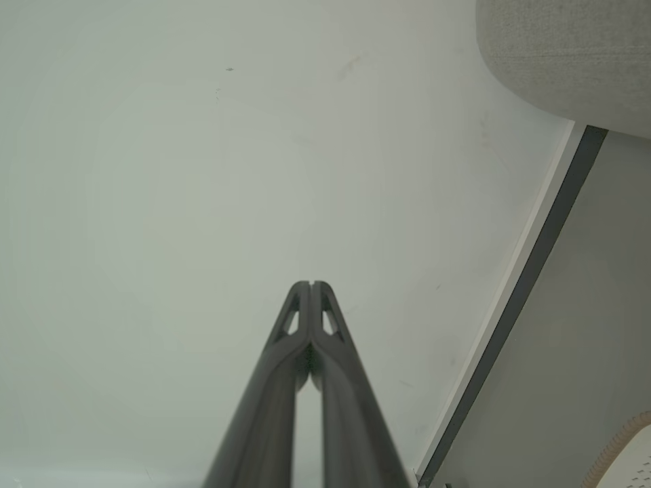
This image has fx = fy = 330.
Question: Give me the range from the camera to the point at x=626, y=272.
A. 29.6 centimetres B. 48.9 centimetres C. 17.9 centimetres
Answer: B.

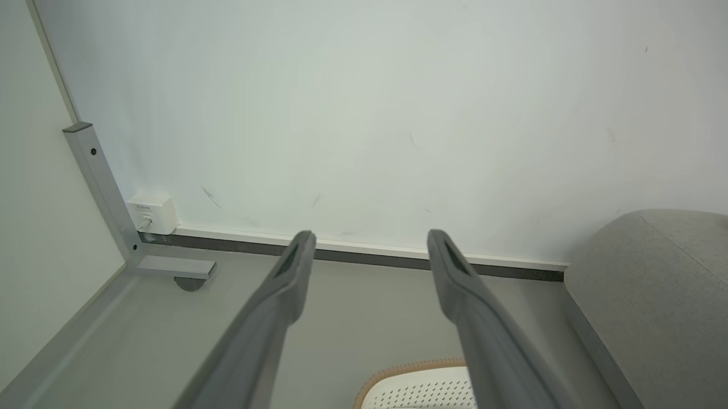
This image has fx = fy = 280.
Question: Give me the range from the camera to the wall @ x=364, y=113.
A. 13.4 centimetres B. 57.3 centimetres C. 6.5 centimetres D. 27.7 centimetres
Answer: B.

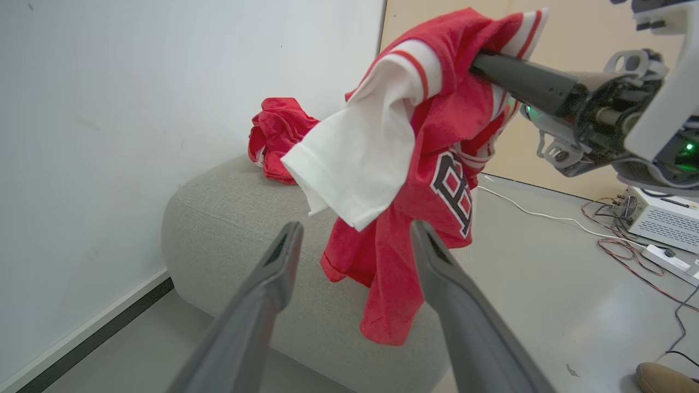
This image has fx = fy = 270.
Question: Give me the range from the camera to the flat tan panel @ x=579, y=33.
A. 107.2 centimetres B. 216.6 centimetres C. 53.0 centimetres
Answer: A.

